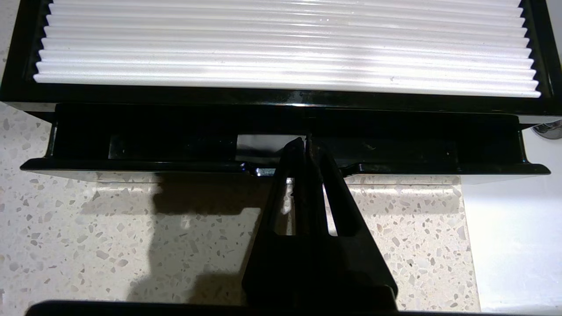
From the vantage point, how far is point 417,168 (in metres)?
0.111

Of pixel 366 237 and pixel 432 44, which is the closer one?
pixel 366 237

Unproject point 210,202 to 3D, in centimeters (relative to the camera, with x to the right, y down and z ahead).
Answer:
(-3.9, 2.2, 15.8)

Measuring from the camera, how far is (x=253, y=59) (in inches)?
4.19

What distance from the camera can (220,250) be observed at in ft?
0.502

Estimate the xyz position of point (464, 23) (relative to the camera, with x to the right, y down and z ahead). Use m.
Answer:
(0.075, -0.057, 0.118)

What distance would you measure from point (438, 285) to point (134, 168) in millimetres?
164

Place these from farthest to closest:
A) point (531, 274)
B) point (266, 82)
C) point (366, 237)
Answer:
point (531, 274) → point (266, 82) → point (366, 237)

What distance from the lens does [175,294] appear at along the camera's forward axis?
14.7 cm

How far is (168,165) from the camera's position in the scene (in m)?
0.107

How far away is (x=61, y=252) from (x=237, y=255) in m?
0.091

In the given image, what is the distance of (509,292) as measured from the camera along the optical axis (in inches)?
11.01

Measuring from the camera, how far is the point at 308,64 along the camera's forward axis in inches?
4.22

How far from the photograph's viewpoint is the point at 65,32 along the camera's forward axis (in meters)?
0.105

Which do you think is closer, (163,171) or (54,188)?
(163,171)

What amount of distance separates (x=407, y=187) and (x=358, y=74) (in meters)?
0.087

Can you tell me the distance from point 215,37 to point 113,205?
108 millimetres

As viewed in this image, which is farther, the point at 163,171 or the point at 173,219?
the point at 173,219

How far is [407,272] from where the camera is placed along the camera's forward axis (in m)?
0.157

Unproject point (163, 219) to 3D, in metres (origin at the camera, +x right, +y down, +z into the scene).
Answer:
(-0.064, 0.031, 0.154)

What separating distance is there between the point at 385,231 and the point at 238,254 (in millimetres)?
83

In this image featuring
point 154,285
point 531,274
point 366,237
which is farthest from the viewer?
point 531,274
